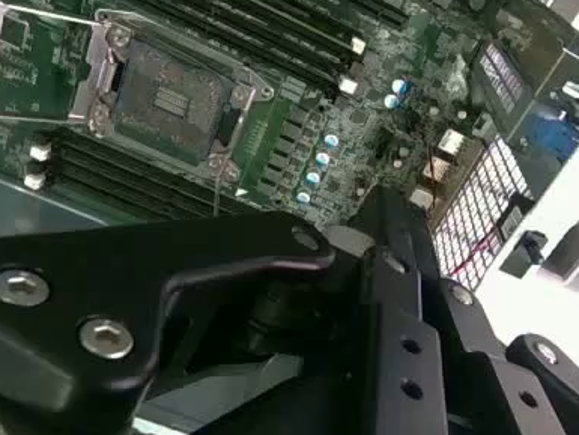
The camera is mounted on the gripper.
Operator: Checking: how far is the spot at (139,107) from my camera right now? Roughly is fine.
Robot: The depth is 14 inches.
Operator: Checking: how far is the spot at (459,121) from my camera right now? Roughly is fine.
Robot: The depth is 13 inches.
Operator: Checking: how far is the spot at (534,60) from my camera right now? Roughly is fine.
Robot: The depth is 9 inches.
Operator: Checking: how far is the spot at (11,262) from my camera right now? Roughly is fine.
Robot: The depth is 3 inches.
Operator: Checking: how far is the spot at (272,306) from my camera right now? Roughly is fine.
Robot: The depth is 4 inches.
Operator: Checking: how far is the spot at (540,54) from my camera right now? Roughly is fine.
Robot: The depth is 9 inches.
